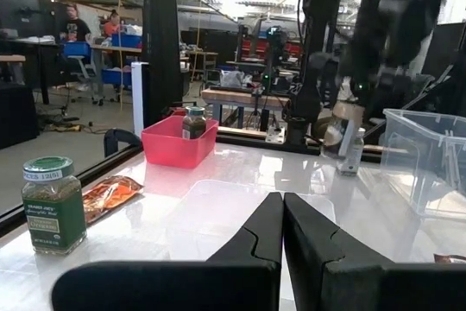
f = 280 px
**Question:** Shifting the gripper to the camera's left: is that moving closer to the green-lidded jar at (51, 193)?
**Answer:** Yes.

**Question:** If the camera were level and pointing due north, would the green lid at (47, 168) be toward the east or west?
**Answer:** West.

**Question:** If the green lid swapped spots with whatever lies at the centre of the frame, would the centre item head left or right?
**Answer:** Left.

